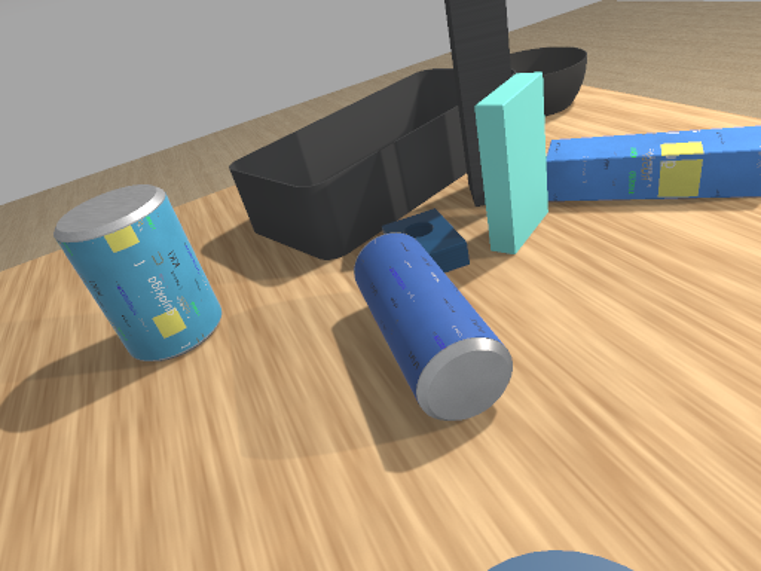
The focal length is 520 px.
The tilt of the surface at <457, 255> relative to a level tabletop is 90 deg.
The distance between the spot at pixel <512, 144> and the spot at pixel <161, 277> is 252 mm.
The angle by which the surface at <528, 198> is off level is 90 deg.
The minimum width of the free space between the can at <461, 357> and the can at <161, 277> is 113 mm.
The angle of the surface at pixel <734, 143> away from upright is 89 deg.
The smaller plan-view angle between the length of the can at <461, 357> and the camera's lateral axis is 73 deg.
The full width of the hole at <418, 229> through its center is 24 mm.
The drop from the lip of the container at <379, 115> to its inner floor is 67 mm.
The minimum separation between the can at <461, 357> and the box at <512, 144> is 58 mm.
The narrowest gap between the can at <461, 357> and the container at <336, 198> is 79 mm.
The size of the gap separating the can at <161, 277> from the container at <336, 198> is 90 mm.
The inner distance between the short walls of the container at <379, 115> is 292 mm.
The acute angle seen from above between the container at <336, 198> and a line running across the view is 45 deg.
